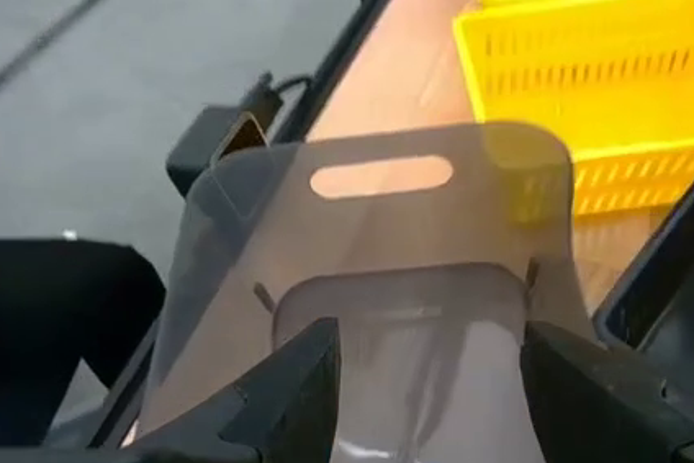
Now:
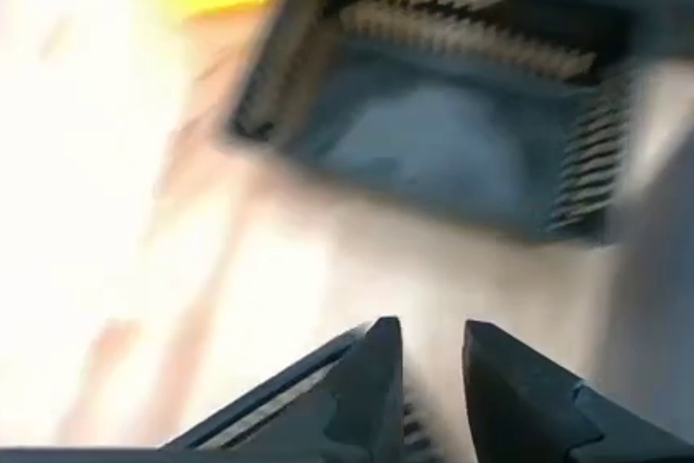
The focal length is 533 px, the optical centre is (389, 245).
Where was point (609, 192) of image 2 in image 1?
out of view
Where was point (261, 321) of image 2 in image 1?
out of view
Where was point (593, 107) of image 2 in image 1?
out of view
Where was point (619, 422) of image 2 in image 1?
on the gripper
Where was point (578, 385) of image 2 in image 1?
on the gripper
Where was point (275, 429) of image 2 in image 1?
on the gripper
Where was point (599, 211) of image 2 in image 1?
out of view
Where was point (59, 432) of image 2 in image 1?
out of view
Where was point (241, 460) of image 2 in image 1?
on the gripper
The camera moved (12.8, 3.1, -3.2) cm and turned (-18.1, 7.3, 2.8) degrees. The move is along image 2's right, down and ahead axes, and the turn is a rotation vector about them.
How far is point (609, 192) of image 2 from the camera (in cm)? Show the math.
Match in image 1: out of view, so can't triangulate
Depth ≈ 21.9 cm
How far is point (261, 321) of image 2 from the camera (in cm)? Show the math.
Match in image 1: out of view, so can't triangulate
Depth ≈ 24.2 cm
